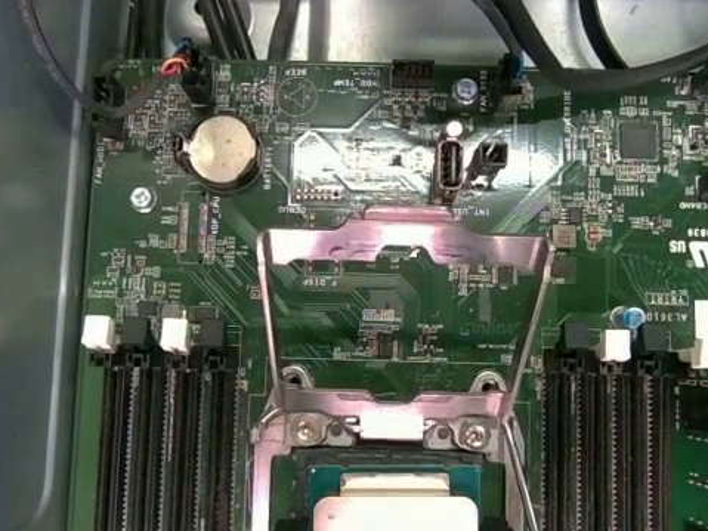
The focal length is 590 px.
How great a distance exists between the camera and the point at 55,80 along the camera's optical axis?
6.38 inches

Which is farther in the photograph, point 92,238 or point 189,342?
point 92,238

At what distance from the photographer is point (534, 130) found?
0.18m

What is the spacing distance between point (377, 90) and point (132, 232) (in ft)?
0.28

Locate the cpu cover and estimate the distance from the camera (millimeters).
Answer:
(321,244), 172 millimeters

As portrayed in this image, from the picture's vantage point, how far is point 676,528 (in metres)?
0.15

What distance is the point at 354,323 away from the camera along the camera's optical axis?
0.17m

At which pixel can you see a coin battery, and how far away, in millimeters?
(223,148), 172 millimeters

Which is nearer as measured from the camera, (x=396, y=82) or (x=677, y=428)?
(x=677, y=428)

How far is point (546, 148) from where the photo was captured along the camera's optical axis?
0.18 m

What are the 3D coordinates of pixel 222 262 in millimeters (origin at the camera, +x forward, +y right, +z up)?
(172, -38, 1)

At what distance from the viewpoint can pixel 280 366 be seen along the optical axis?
0.547 feet

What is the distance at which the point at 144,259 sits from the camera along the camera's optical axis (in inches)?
6.81

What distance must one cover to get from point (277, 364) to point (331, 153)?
0.06 m

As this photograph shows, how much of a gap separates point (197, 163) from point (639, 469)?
5.95 inches

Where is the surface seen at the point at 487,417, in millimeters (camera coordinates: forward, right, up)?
(161, 37, -43)

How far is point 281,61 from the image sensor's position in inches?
7.16

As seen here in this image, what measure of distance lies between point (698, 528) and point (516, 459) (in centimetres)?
4.7

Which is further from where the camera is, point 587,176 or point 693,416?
point 587,176
